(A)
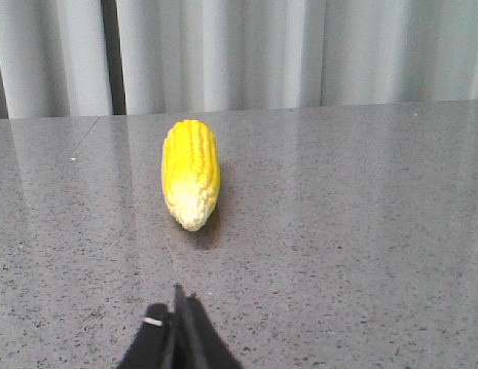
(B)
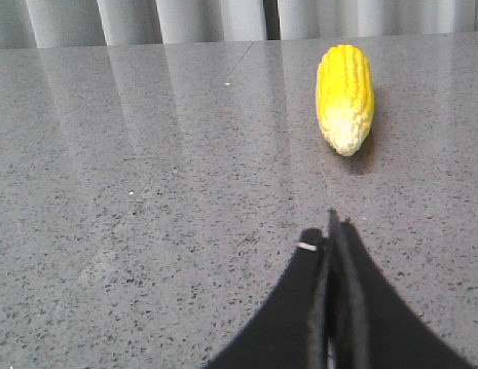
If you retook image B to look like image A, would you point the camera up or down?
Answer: up
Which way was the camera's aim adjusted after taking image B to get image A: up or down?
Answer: up
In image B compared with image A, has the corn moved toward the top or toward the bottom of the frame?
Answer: toward the top
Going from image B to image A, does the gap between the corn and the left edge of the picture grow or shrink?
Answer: shrink
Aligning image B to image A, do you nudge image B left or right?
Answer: left
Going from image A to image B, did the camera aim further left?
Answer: yes
